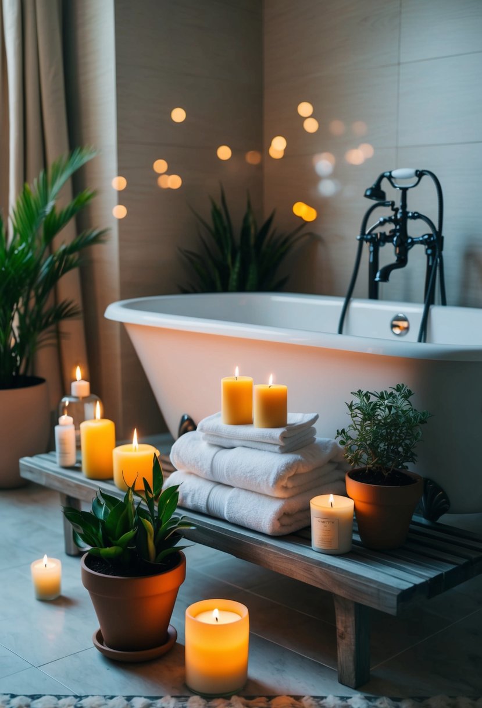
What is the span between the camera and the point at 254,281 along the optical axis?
11.1 ft

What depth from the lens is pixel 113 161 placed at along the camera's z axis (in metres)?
3.17

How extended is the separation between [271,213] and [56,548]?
193 centimetres

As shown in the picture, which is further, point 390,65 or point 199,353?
point 390,65

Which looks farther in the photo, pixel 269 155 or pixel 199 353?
pixel 269 155

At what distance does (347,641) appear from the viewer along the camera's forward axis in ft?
5.17

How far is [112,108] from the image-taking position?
314 cm

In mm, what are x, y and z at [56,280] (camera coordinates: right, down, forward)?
(-710, -283, 3021)

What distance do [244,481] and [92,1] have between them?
2298 mm

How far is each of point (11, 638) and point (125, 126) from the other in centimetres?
207

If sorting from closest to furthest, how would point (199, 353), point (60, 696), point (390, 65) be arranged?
point (60, 696) < point (199, 353) < point (390, 65)

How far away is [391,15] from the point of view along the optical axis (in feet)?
10.1

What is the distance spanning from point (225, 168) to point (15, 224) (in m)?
1.05

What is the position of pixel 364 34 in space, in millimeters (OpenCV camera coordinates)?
(502, -1292, 3180)

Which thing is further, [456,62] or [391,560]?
[456,62]

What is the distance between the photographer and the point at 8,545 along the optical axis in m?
2.40

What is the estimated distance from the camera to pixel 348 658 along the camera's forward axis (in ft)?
5.21

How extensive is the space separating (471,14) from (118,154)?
1424 mm

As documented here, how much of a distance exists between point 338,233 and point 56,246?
3.93ft

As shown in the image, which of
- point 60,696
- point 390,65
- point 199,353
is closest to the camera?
point 60,696

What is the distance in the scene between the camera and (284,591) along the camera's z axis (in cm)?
207

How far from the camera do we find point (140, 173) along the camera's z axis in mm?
3234

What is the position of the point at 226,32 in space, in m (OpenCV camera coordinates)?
(-0.06, -1.42, 3.47)
